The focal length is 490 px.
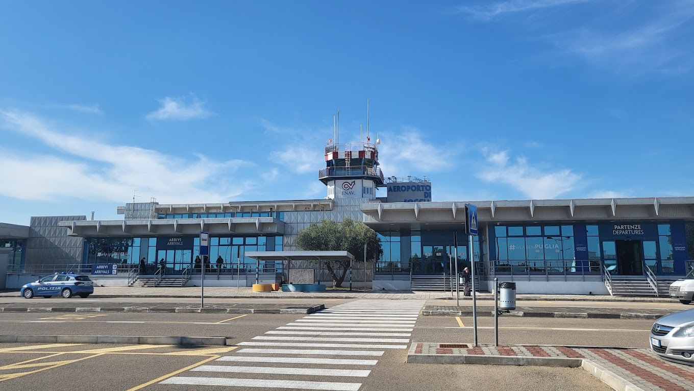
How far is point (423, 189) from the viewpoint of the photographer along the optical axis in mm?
67125

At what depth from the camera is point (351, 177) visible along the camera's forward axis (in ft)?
216

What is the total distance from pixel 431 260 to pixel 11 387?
3461cm

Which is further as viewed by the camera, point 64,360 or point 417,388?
point 64,360

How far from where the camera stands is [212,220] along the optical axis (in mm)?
44875

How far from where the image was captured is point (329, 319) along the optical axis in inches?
607

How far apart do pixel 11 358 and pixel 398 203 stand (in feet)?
94.3

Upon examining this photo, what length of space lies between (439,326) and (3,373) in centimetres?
995

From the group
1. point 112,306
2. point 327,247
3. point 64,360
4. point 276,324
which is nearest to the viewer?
point 64,360

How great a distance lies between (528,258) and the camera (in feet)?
116

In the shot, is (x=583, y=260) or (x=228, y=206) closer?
(x=583, y=260)

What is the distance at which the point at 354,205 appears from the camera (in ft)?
174

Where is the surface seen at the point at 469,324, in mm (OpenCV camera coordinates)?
(3509, 3685, 14070)

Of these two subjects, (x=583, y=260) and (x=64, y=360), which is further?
(x=583, y=260)

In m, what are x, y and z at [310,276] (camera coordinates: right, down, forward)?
(-3.43, 7.61, 46.31)

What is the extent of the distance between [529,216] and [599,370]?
2856 centimetres

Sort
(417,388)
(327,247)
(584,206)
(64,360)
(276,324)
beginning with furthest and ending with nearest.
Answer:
(327,247) > (584,206) > (276,324) > (64,360) > (417,388)

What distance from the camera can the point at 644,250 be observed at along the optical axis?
1352 inches

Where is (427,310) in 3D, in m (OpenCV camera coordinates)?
(2.87, 4.06, 17.45)

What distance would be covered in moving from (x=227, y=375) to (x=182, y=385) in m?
0.86

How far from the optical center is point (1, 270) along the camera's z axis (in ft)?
143

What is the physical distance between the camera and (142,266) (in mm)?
46906

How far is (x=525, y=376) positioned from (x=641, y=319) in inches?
411
